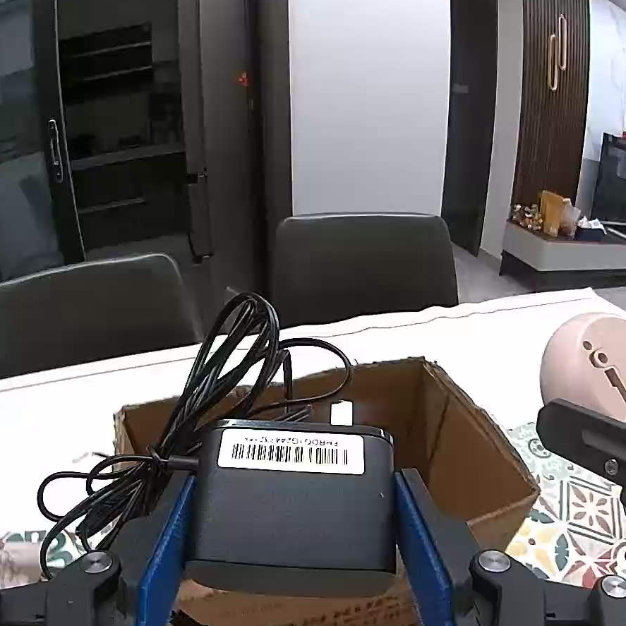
Would the NumPy slice img[:, :img.shape[1] // 2] include the part of the open cardboard box located at column 468, row 448?
no

Panning which way, left or right, would be sensible if you want the open cardboard box located at column 468, row 448 centred in the shot?
right

